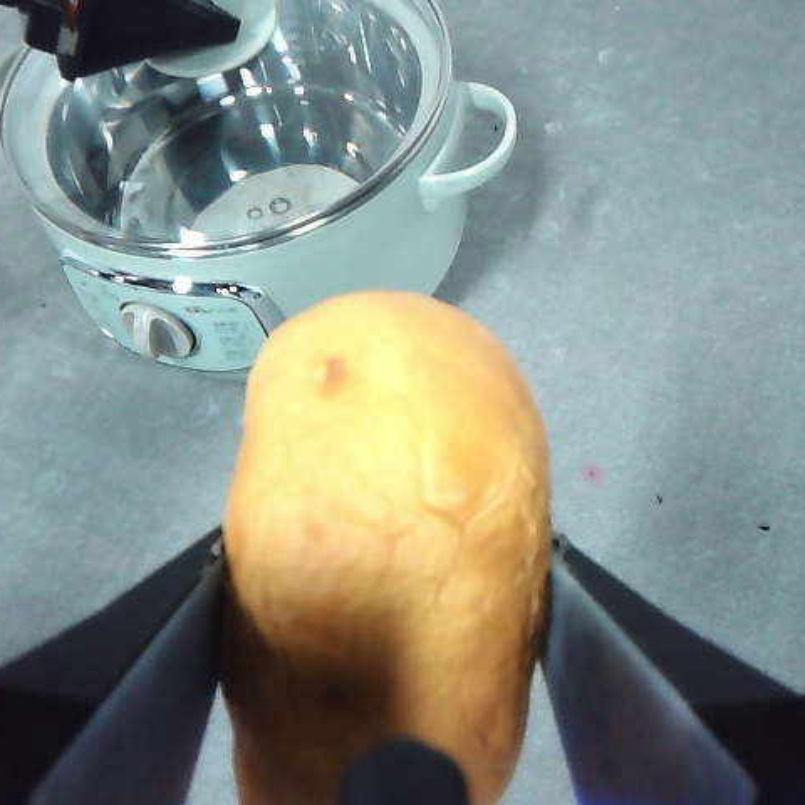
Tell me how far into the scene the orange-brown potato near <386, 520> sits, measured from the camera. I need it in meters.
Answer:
0.096
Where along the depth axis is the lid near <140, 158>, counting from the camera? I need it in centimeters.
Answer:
46.3
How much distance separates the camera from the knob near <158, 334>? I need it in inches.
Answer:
15.1
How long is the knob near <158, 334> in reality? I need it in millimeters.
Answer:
38
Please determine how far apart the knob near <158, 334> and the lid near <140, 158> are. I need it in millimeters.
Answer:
143
